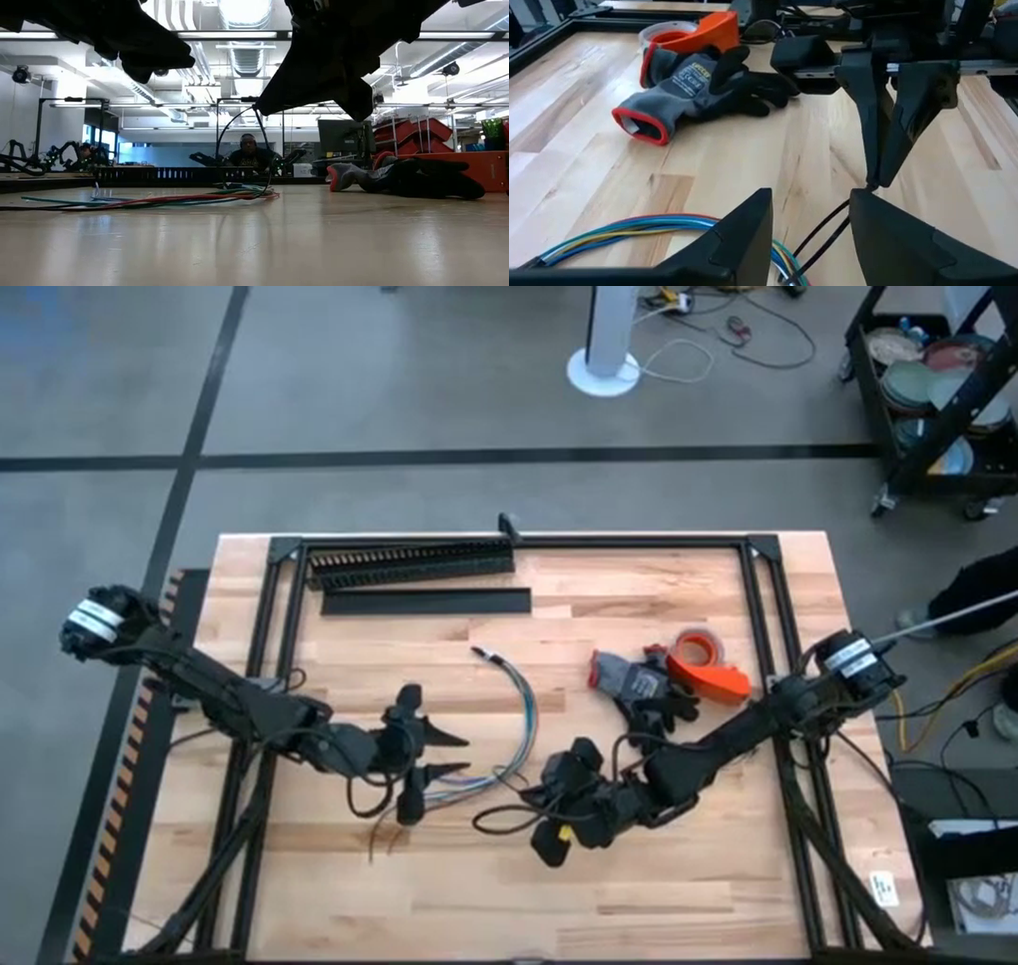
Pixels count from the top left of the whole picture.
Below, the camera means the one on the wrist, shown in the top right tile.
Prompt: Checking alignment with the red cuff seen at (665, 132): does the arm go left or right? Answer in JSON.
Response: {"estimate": "left"}

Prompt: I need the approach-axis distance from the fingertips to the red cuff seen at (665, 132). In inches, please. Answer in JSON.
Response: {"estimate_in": 9.9}

